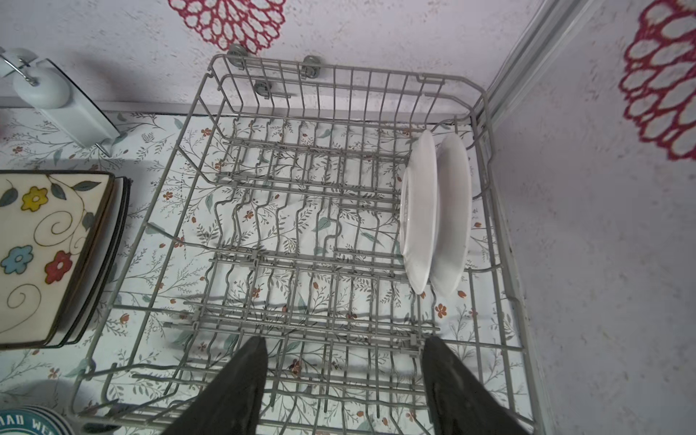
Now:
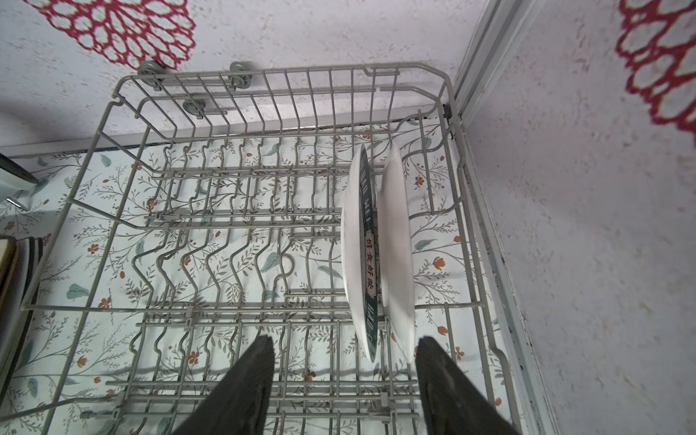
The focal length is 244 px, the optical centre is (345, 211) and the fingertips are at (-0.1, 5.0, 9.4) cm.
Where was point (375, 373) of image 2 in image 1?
[405, 320]
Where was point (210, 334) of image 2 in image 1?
[270, 275]
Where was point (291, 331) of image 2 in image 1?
[338, 280]
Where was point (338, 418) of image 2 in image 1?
[375, 350]
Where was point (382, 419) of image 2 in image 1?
[410, 354]
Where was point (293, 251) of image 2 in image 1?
[340, 218]
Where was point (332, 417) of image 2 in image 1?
[370, 348]
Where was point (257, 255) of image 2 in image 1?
[310, 218]
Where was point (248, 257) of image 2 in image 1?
[302, 219]
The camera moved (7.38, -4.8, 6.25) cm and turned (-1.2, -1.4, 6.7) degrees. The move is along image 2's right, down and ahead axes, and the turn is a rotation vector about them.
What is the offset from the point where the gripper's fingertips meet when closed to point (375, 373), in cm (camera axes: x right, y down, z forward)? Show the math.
In image 1: (405, 320)
Lens distortion: small
Corrected for the turn = (405, 320) rotated by (1.2, 1.4, -6.7) degrees = (423, 307)
Parallax in y = 307 − 373 = -66 px
Pixels from centre = 307 − 211 = 96 px
Depth = (focal length × move down − pixels from centre × move ahead) ÷ parallax = (244 × (-4.8) − 96 × 6.25) ÷ (-66) = (-1171.2 − 600) ÷ (-66) = -1771.2 ÷ (-66) = 26.8 cm
Right of the camera ≈ 3.3 cm
Down from the camera ≈ 16.7 cm
Offset = (right, down, depth) − fingertips = (3.3, 16.7, 26.8) − (-0.1, 5.0, 9.4) = (3.4, 11.7, 17.4) cm
Between the fingers? no
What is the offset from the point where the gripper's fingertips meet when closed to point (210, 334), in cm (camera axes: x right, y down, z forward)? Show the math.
In image 1: (270, 275)
Lens distortion: small
Corrected for the turn = (270, 275) rotated by (1.2, 1.4, -6.7) degrees = (284, 277)
Parallax in x = 284 − 210 = 74 px
Pixels from centre = 284 − 345 = -61 px
Depth = (focal length × move right − pixels from centre × move ahead) ÷ parallax = (244 × 7.38 − (-61) × 6.25) ÷ 74 = (1800.72 − (-381.25)) ÷ 74 = 2181.97 ÷ 74 = 29.5 cm
Right of the camera ≈ -16.4 cm
Down from the camera ≈ 14.0 cm
Offset = (right, down, depth) − fingertips = (-16.4, 14.0, 29.5) − (-0.1, 5.0, 9.4) = (-16.3, 9.0, 20.1) cm
Between the fingers? no
